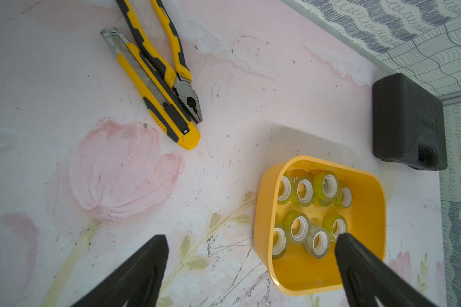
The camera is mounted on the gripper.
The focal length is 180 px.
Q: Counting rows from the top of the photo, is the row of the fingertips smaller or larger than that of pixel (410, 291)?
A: Smaller.
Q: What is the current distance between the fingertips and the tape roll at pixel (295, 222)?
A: 9.4 inches.
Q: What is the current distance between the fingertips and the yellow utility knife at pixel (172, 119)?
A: 6.9 inches.
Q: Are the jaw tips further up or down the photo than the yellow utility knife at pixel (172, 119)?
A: Down.
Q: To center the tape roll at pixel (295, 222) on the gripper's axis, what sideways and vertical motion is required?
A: Right: 2.9 inches, down: 6.5 inches.
